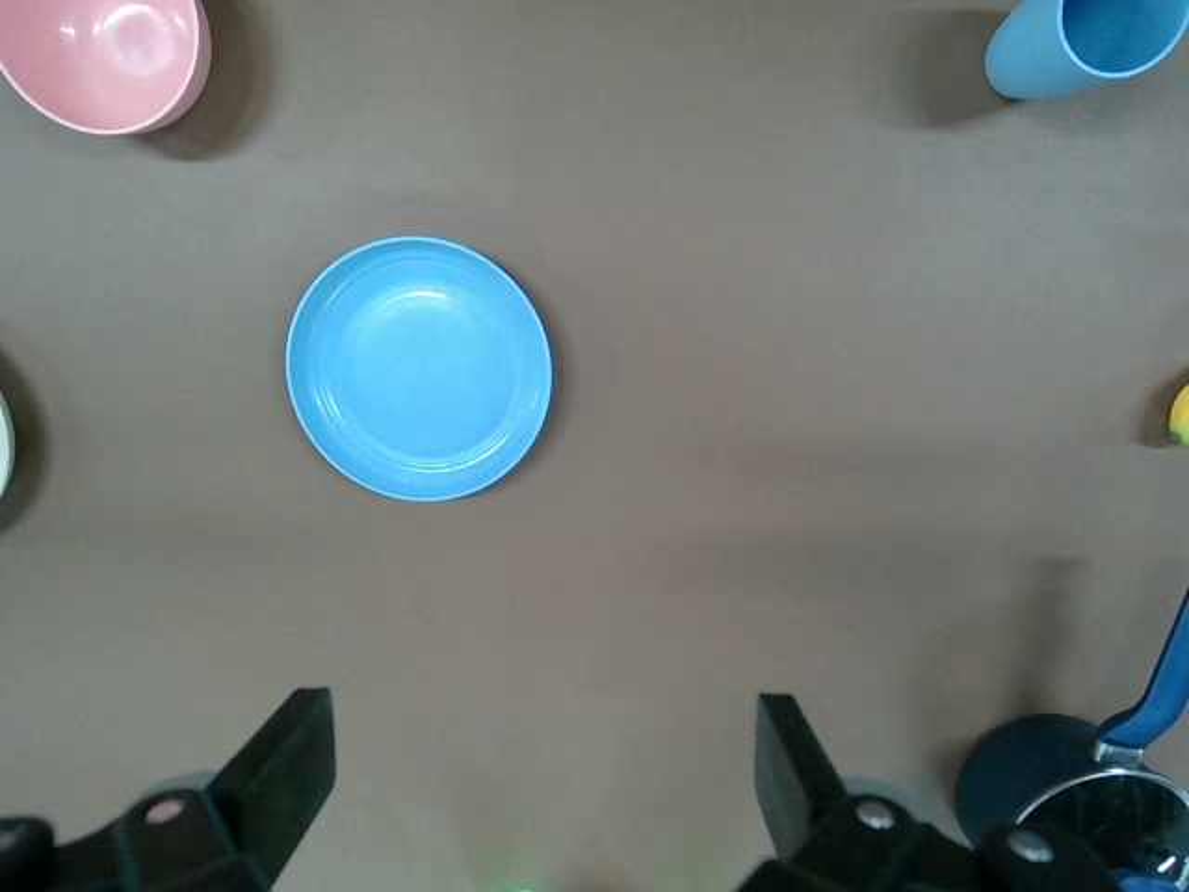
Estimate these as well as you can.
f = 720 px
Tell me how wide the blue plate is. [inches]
Approximately 7.8 in.

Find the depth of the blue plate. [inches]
Approximately 21.7 in.

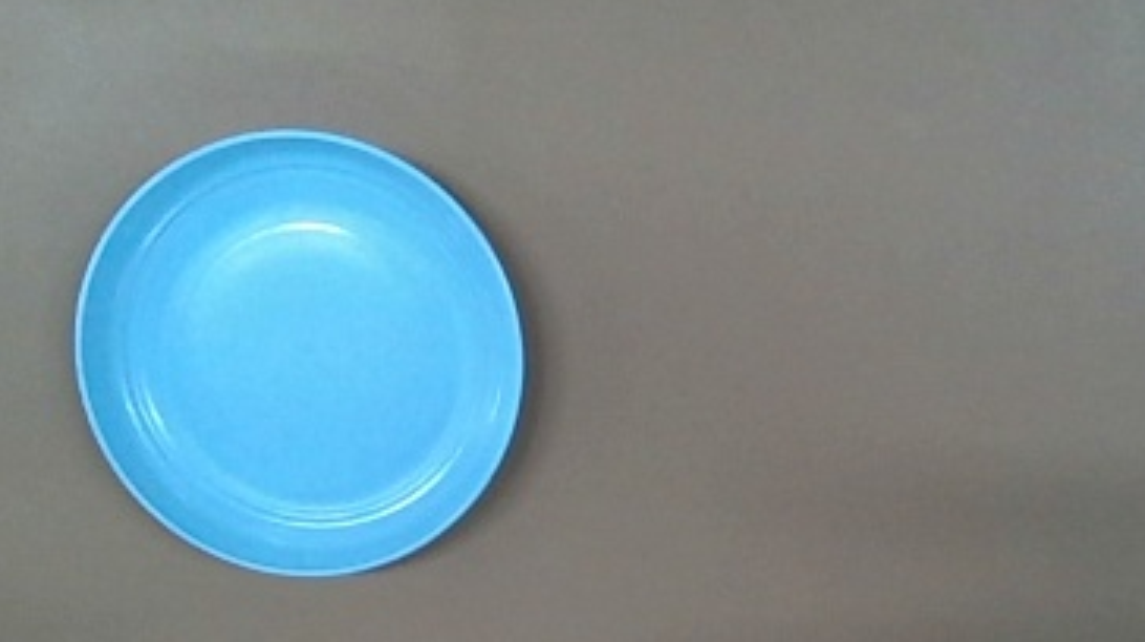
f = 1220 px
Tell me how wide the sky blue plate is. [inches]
Approximately 7.9 in.

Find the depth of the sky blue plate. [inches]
Approximately 21.7 in.

